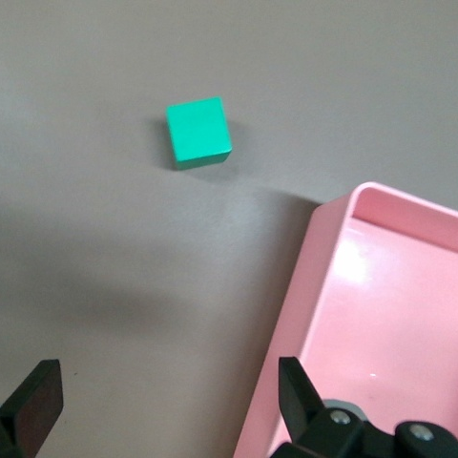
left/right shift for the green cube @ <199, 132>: 1.7 cm to the right.
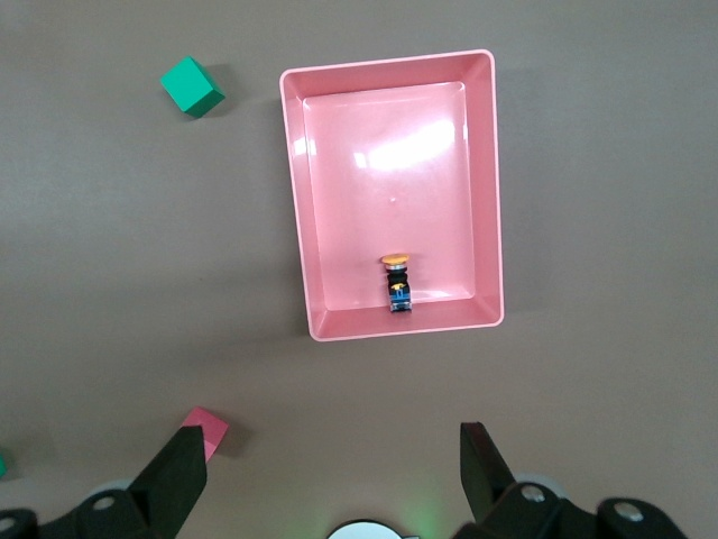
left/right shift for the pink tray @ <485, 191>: 16.9 cm to the right.
